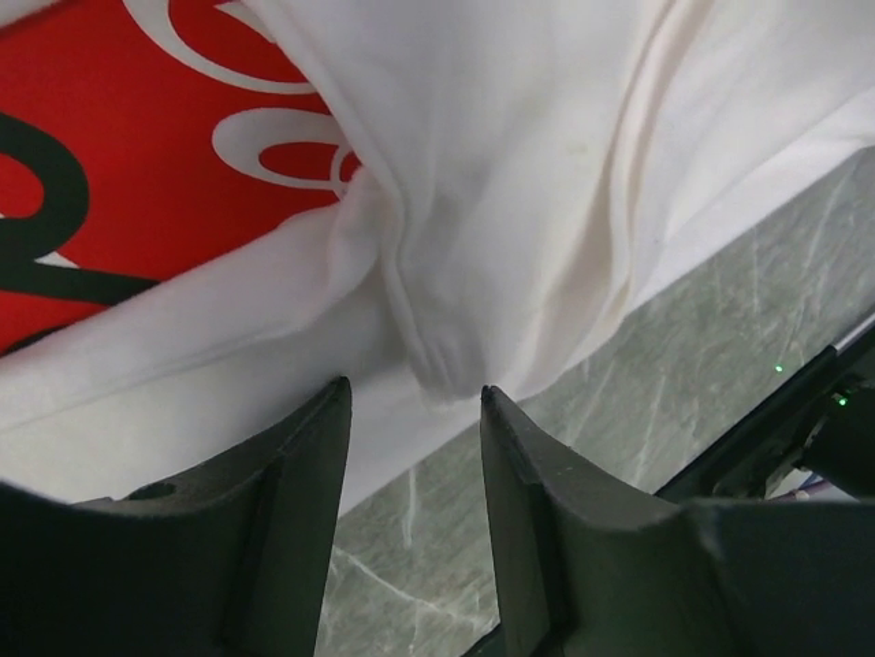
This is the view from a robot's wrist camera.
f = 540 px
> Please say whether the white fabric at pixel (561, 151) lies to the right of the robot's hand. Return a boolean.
True
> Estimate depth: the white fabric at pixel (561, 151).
14.1 centimeters.
